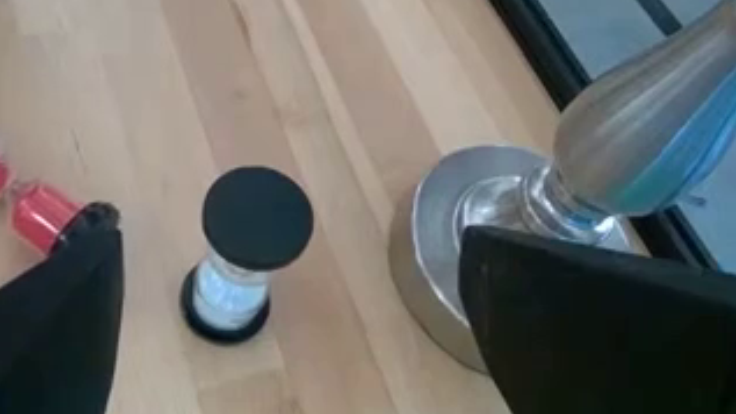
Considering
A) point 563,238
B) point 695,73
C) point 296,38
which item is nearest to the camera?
point 695,73

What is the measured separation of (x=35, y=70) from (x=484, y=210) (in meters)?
0.27

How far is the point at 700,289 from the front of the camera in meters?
0.08

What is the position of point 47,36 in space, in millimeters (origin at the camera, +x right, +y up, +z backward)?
(-199, 106, -438)

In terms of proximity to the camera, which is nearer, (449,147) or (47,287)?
(47,287)

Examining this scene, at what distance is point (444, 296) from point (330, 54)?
0.19 m

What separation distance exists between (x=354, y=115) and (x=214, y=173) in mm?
102

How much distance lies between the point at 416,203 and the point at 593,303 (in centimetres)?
34.0

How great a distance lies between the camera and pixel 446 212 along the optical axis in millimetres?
421

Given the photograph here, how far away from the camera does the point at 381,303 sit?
0.42 meters

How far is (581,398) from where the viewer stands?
3.34 inches

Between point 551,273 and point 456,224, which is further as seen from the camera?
point 456,224

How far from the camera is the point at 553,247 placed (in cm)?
9.4

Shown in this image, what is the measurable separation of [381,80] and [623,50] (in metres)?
1.59

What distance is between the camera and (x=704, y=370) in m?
0.07

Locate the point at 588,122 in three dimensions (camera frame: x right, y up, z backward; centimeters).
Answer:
(9.1, 3.7, -33.7)

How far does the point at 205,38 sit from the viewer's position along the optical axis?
1.557 feet

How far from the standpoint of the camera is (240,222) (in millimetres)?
308

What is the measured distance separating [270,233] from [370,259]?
132 millimetres

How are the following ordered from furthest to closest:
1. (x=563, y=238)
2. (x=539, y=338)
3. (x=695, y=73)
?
(x=563, y=238) > (x=695, y=73) > (x=539, y=338)

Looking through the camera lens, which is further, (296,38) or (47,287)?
(296,38)

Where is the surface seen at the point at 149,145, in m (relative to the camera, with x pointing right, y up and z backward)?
(-0.127, 0.035, -0.425)

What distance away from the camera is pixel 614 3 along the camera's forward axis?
6.646ft
